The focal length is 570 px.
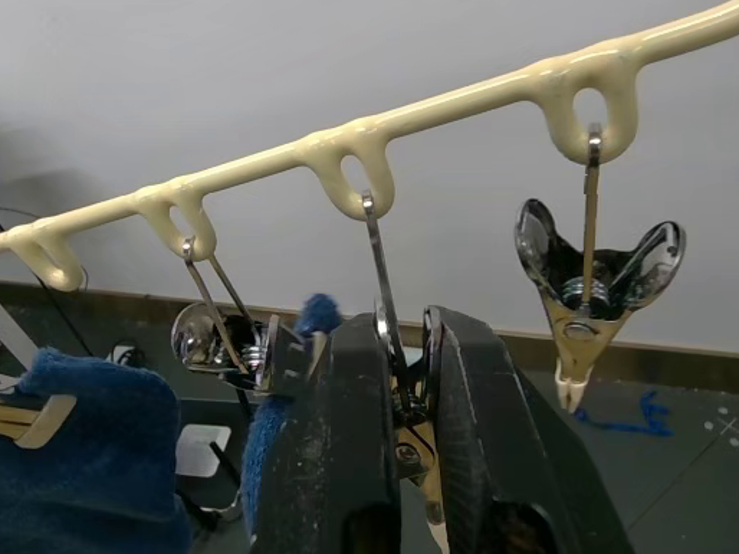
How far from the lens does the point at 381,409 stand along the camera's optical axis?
71mm

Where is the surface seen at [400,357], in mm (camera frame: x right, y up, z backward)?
(5, -14, -99)

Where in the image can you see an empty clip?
(594, 279)

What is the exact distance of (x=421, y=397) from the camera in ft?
0.315

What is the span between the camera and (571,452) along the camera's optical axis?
0.224 ft

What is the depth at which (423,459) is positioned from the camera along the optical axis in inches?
4.09

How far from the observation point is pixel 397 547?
2.48 inches

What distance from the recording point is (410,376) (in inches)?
3.96

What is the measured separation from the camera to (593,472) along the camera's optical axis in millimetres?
67

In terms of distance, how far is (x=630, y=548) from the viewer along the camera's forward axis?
0.202 feet
